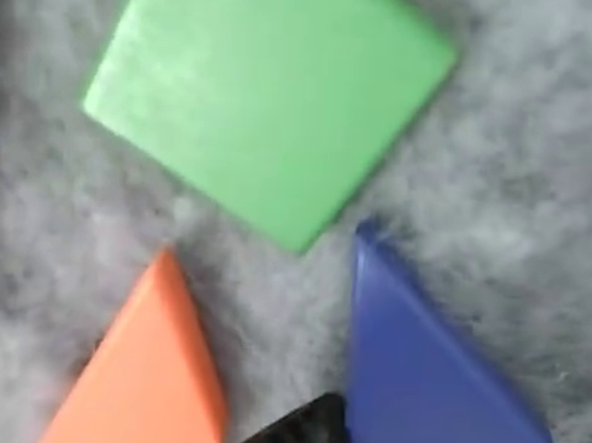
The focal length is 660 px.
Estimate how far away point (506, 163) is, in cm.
9.3
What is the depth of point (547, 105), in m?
0.09
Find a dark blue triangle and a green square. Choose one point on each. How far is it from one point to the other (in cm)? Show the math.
Dark blue triangle: at (441, 430), depth ≈ 12.0 cm
Green square: at (266, 80), depth ≈ 8.9 cm
Difference across the image ≈ 5.9 cm
Depth difference = 12.0 - 8.9 = 3.1 cm
Straight-line distance = √(difference across the image² + depth difference²) = √(5.9² + 3.1²) = 6.7 cm
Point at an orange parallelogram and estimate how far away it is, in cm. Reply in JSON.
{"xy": [136, 430], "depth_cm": 11.9}
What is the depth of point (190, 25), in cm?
8.6
